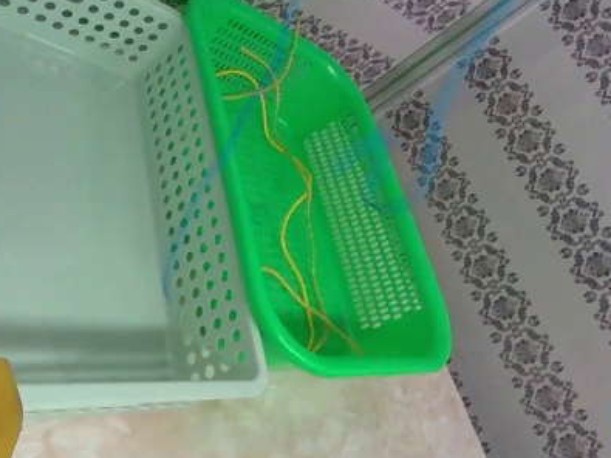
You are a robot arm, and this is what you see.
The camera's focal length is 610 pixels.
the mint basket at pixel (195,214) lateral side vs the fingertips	Left
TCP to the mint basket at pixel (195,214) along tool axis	33.6 cm
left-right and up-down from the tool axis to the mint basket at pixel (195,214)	Left: 9.6 cm and down: 16.4 cm
